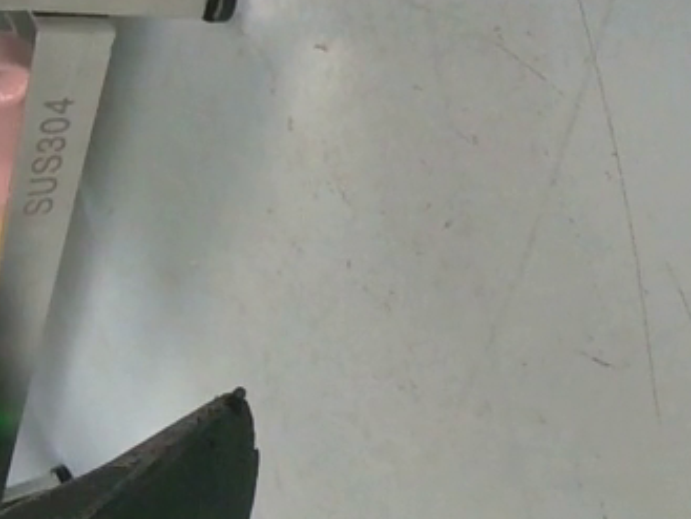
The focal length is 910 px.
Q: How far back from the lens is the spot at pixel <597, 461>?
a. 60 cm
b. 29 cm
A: b
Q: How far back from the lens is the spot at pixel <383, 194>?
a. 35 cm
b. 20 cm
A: a
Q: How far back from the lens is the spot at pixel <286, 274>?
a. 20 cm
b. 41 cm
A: b
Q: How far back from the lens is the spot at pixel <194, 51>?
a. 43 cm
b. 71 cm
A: a
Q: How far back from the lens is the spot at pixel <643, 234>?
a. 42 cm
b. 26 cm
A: b
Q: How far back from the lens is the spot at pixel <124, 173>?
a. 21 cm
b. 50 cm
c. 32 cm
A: b
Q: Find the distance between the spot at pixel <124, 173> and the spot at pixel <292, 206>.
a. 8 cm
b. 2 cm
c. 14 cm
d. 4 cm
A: c
